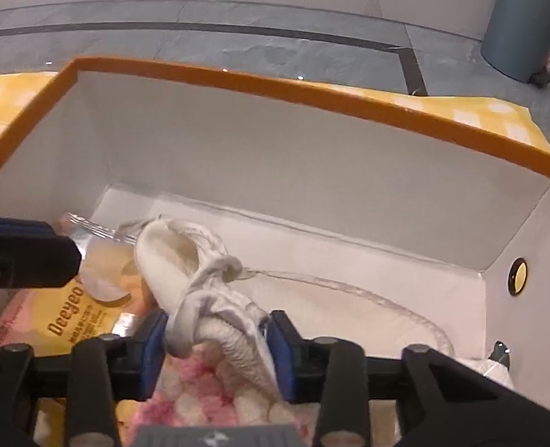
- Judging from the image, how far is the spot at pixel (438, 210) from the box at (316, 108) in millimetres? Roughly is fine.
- 96 mm.
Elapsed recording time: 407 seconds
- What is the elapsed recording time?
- 407 seconds.
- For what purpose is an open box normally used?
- Storing or carrying items.
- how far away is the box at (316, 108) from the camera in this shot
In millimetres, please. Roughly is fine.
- 212 mm.
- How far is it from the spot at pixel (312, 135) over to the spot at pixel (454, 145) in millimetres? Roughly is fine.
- 76 mm.
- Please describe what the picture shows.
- A gripper is holding a knotted piece of whitish fabric inside an open white box with an orange-brown rim, with a printed packet lying to the left.
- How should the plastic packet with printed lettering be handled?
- It should be grasped gently so that the packaging is not torn or crushed.
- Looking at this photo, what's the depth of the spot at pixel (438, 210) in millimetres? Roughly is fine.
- 243 mm.
